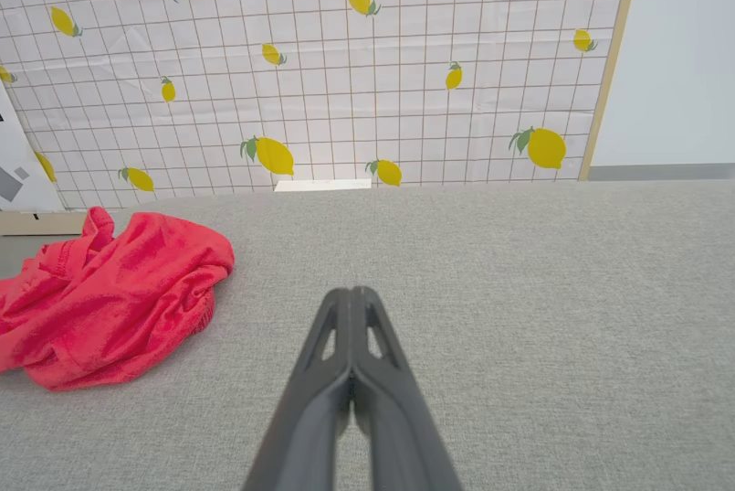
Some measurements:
The estimated width of the garment @ x=105, y=301 is 155 millimetres.
